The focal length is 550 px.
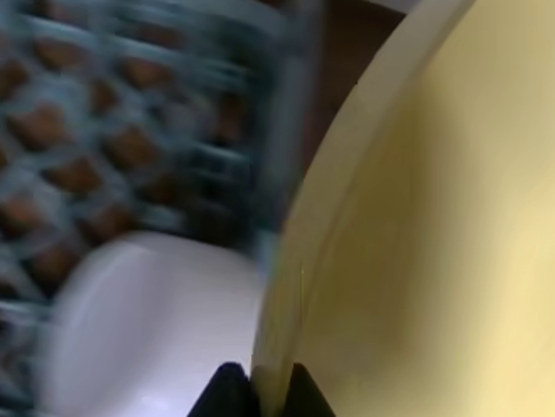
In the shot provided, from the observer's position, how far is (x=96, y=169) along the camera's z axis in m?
0.332

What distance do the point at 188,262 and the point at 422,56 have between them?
0.546ft

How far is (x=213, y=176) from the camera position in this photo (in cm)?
35.4

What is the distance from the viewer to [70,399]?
0.237 meters

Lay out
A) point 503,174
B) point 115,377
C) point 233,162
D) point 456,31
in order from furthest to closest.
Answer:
1. point 233,162
2. point 115,377
3. point 503,174
4. point 456,31

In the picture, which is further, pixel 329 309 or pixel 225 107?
pixel 225 107

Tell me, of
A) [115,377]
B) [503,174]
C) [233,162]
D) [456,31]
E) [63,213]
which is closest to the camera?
[456,31]

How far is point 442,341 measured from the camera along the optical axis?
0.127m

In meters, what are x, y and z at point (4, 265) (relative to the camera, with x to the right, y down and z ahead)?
(-0.157, 0.033, 0.307)

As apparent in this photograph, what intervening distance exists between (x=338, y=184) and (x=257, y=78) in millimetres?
291

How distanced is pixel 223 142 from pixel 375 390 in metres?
0.259

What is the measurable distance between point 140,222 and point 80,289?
0.268 feet

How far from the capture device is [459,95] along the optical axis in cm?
10.8

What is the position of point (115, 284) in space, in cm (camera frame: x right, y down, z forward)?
(-7.3, 3.4, 24.5)

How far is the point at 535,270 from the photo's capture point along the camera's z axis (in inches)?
5.38

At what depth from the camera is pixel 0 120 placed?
32.1 cm

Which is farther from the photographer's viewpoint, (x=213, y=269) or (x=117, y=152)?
(x=117, y=152)

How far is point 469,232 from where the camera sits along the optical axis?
123 mm

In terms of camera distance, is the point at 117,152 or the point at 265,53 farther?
the point at 265,53

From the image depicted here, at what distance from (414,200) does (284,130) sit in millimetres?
191

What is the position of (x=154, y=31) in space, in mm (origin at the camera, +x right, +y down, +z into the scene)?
(-82, -117, 357)

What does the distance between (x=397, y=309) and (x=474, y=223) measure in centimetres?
2.6

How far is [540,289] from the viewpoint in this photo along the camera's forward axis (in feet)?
0.457
